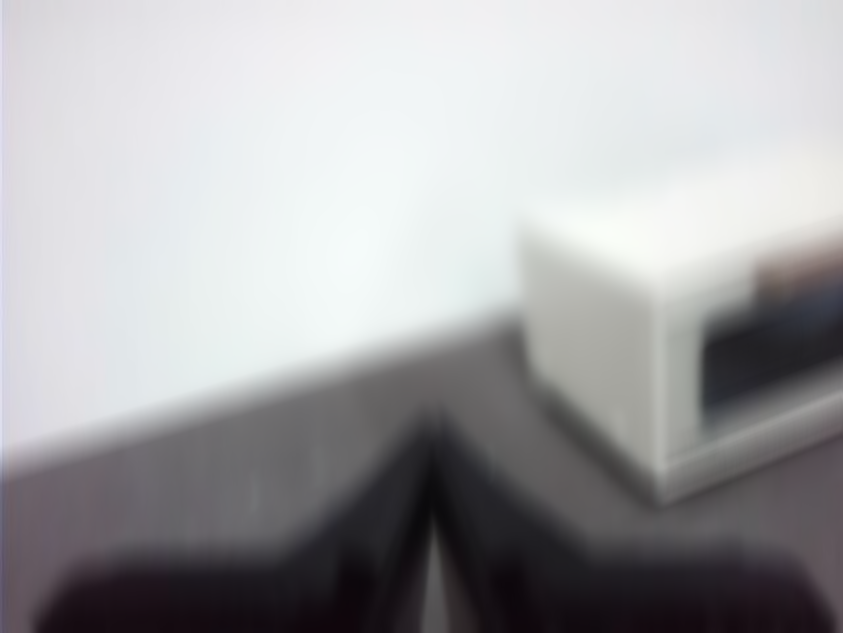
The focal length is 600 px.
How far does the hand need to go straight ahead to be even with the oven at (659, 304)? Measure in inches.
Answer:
About 10.9 inches.
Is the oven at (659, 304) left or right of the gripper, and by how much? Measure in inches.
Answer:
Right 6.0 inches.
